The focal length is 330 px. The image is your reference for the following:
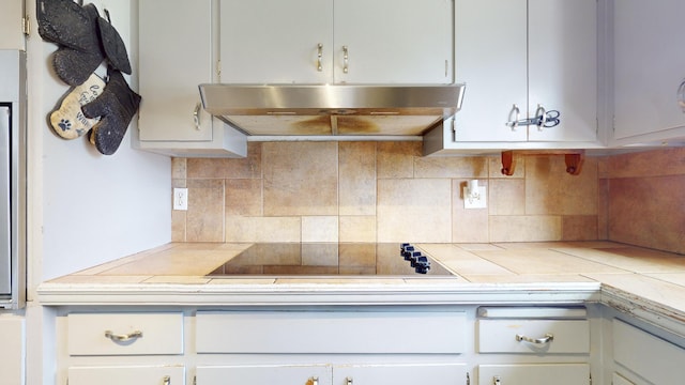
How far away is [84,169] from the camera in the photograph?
998 mm

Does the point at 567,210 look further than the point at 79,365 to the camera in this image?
Yes

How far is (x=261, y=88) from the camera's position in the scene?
0.99m

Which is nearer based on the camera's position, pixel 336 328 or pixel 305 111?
pixel 336 328

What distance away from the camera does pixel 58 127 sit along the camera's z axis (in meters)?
0.89

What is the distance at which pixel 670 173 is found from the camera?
1.27 metres

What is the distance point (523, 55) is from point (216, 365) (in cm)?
143

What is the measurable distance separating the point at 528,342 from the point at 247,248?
1.04 m

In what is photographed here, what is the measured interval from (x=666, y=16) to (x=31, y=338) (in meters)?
1.99

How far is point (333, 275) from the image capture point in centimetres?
97

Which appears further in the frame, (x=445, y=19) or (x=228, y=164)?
(x=228, y=164)

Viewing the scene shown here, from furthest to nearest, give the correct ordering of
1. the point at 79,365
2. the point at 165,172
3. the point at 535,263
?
1. the point at 165,172
2. the point at 535,263
3. the point at 79,365

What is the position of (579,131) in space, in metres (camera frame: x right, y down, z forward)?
(0.88, -0.23, 1.21)

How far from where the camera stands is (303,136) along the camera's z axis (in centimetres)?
154

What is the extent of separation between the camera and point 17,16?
85 centimetres

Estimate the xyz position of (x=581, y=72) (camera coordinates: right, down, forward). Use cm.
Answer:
(88, -44, 121)

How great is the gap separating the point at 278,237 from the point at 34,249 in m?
0.85

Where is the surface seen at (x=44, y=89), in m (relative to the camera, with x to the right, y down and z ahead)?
(-0.79, -0.27, 0.87)

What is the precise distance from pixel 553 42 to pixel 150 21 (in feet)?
4.85

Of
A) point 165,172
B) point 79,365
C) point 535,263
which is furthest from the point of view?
point 165,172

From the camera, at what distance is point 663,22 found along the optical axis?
39.0 inches

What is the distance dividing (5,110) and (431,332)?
4.10 feet

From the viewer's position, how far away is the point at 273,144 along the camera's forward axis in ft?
5.06
